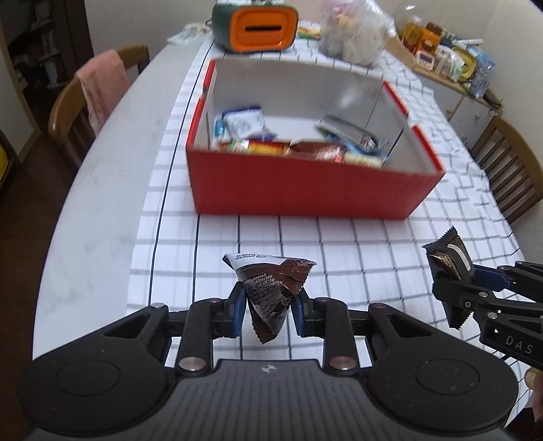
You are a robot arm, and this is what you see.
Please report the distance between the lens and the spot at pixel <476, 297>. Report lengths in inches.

5.4 in

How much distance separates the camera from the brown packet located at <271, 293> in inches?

5.3 in

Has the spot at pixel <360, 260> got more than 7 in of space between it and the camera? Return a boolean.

true

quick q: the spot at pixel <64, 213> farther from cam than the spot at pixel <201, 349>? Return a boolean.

true

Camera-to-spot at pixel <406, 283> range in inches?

11.1 in

